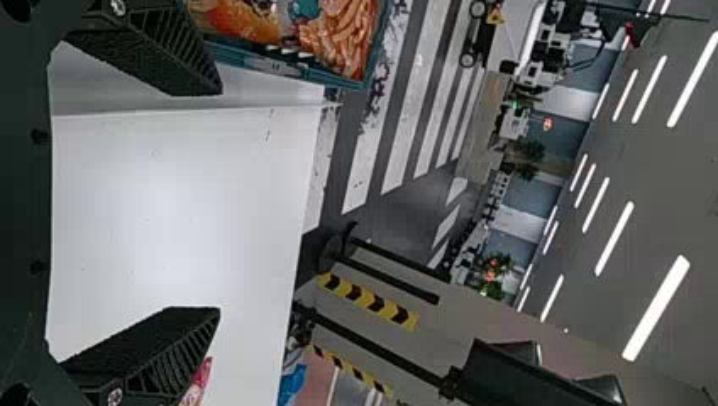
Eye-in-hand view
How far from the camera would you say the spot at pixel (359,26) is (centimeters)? 39.5
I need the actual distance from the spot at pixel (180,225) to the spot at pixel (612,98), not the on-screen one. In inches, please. 511.9
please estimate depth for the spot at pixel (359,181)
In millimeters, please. 2905
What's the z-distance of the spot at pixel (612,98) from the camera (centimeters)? 1058.8
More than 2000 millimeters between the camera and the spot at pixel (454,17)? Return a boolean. true
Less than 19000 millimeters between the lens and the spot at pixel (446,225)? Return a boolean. true
